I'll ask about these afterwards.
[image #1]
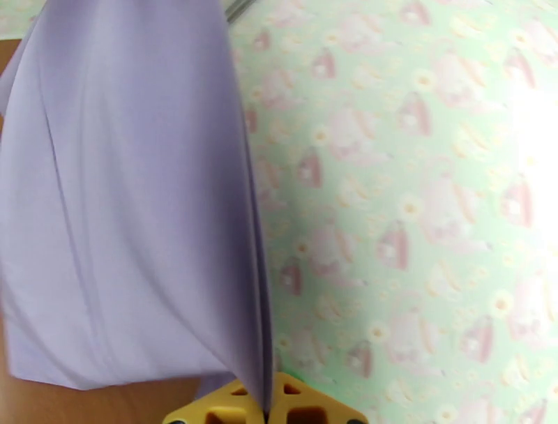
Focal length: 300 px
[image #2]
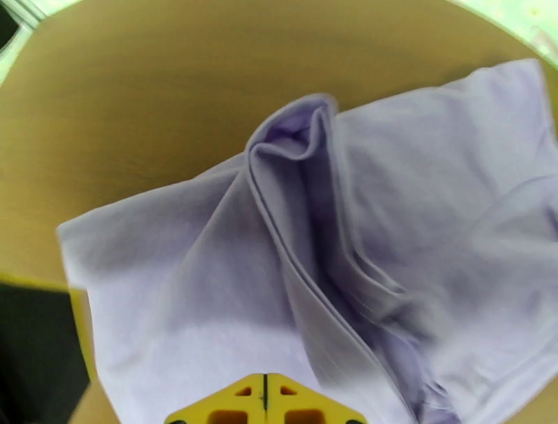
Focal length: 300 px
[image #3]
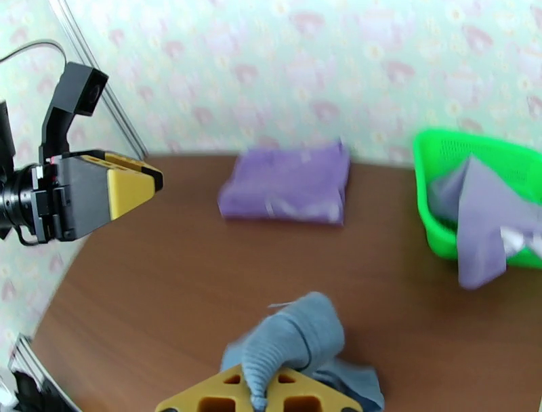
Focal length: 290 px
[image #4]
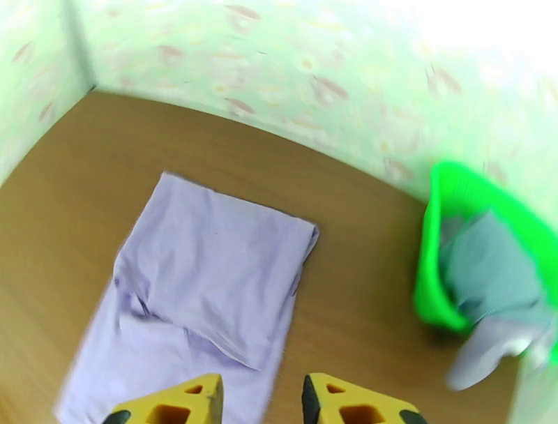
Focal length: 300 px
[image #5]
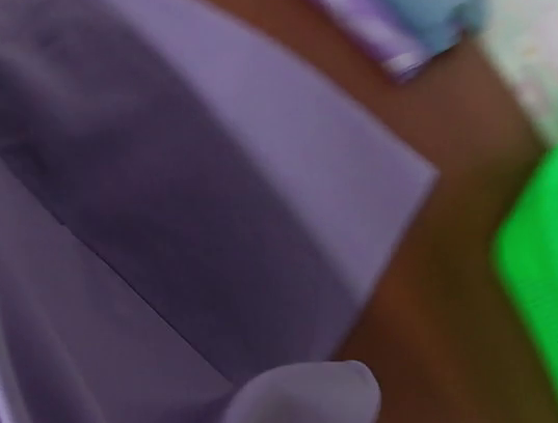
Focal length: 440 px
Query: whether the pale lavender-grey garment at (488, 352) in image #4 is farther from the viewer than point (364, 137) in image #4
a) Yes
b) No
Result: b)
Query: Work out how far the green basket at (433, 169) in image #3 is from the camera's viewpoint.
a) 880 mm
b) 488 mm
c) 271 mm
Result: b)
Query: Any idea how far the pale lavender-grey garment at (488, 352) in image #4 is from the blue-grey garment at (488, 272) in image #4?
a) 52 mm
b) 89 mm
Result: b)
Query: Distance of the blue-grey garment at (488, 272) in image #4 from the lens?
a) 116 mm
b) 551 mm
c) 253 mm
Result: c)
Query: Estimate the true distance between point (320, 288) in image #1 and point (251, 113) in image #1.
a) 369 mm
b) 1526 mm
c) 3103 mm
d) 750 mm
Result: a)
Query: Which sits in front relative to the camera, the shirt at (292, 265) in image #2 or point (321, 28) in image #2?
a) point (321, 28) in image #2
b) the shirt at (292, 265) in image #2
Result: b)
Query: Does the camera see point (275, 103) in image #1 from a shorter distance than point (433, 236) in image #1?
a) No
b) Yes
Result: a)
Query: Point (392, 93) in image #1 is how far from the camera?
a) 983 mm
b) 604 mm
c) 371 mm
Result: c)
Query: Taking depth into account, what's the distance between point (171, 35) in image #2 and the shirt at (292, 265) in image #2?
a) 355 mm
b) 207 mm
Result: b)
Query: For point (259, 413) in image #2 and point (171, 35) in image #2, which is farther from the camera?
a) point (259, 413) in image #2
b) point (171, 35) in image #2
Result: b)
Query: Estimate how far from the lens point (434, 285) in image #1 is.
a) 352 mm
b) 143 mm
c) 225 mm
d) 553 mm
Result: a)
